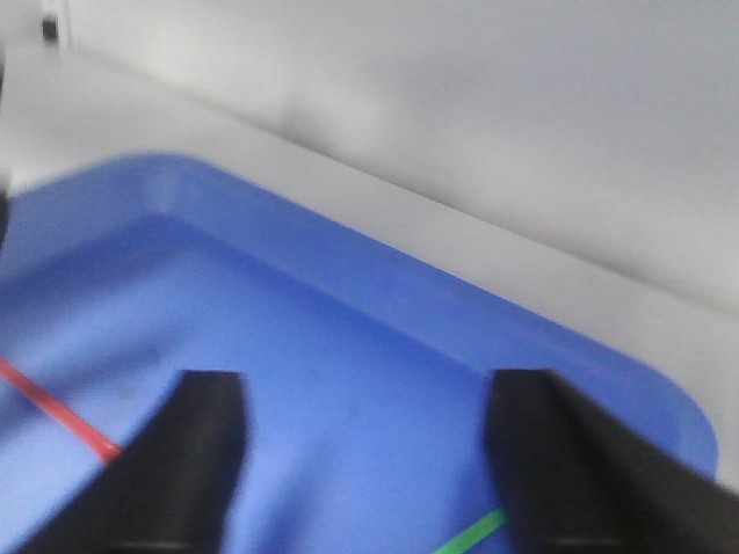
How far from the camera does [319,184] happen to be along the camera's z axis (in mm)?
428

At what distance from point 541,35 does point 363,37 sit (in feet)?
0.401

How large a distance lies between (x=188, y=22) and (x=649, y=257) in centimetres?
39.1

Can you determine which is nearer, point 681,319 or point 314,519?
point 314,519

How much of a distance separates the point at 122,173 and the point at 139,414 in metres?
0.150

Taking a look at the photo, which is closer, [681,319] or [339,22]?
[681,319]

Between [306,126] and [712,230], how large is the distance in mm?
292

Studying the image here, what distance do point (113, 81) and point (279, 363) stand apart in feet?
1.293

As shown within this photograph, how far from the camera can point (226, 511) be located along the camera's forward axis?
9.3 cm

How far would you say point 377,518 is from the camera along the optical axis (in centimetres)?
21.3

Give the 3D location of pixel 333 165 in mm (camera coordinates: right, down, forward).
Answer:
(-29, -89, 456)

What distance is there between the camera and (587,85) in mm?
345

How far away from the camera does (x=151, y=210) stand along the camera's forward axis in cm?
33.2

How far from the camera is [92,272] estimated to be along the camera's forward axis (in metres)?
0.296

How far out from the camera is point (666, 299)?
372 mm

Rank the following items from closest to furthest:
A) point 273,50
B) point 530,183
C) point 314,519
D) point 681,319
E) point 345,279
point 314,519, point 345,279, point 681,319, point 530,183, point 273,50

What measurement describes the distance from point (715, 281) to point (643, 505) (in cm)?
34.7

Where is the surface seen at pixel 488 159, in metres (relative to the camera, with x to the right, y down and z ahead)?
(0.082, -0.081, 0.396)

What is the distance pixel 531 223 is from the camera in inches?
15.82

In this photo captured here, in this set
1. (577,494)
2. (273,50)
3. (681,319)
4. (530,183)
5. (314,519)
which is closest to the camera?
(577,494)

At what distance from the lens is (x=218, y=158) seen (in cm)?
44.0

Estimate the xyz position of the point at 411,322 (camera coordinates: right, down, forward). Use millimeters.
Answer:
(21, 23, 291)

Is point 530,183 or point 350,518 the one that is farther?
point 530,183
